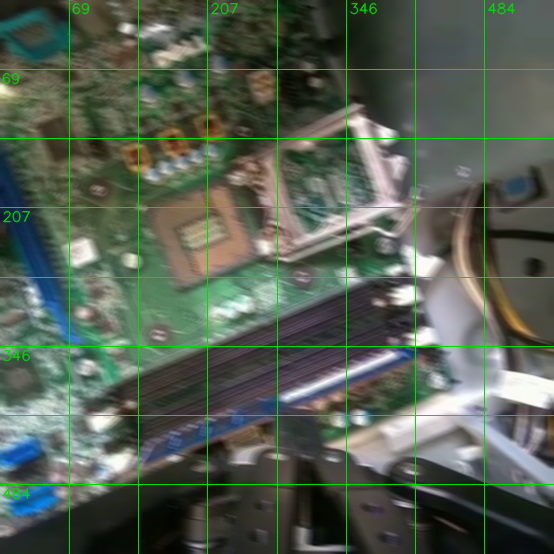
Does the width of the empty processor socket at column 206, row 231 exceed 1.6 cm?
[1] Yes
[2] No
[1]

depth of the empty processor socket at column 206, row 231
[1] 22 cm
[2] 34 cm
[1]

